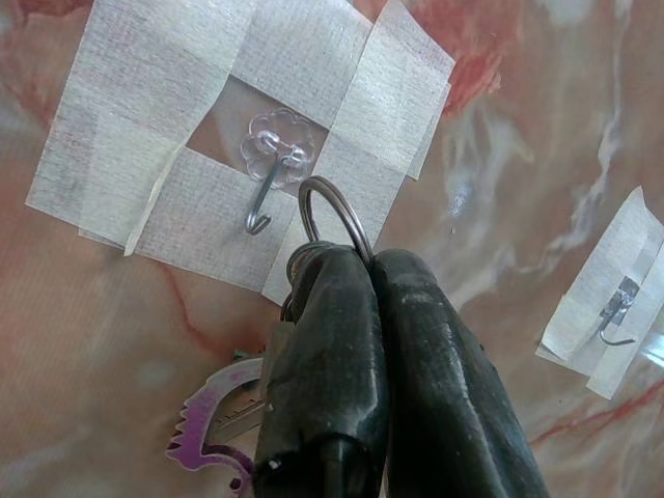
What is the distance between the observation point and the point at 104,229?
11.4 centimetres

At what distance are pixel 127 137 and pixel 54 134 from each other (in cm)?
1.6

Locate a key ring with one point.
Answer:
(334,213)

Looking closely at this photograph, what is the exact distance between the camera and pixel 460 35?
5.58 inches

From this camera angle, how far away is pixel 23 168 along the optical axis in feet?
0.335

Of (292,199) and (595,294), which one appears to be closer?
(292,199)

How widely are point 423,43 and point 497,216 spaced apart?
7.9 cm

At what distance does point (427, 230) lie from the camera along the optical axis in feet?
0.536

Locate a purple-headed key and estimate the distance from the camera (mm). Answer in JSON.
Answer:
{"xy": [213, 420], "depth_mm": 150}

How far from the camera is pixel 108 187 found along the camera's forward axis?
111mm

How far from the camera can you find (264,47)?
0.380 ft

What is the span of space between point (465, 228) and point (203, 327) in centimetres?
10.8

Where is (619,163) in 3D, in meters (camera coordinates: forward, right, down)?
(0.202, 0.140, -0.040)

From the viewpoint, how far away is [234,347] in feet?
0.471

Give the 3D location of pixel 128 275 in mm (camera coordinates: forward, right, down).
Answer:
(121, -58, 8)

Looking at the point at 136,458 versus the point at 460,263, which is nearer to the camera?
the point at 136,458

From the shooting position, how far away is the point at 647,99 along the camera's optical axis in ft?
0.641

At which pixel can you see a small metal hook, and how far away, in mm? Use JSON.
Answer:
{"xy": [267, 187], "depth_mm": 129}

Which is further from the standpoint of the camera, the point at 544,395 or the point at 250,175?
the point at 544,395

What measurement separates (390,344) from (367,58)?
98 millimetres
